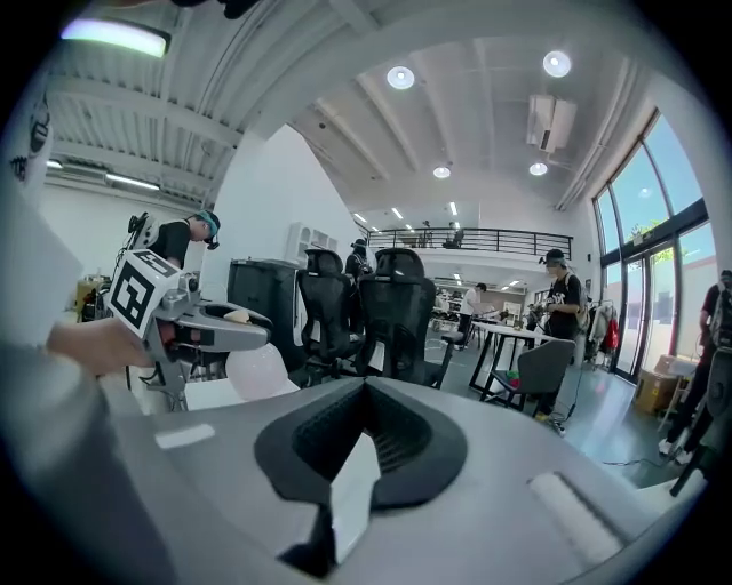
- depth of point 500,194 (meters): 4.2
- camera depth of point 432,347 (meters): 3.0
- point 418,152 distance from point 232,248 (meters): 5.9
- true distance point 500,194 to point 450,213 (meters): 1.8
